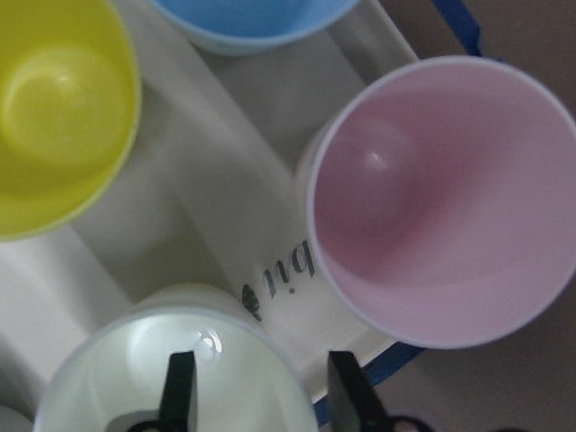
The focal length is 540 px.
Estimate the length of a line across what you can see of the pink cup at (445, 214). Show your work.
Actual span: about 7.5 cm
Opposite edges: (445, 58), (445, 347)
Span in the image = 347 - 58 = 289 px
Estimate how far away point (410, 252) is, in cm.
19.7
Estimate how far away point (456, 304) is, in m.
0.160
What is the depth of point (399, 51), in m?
0.212
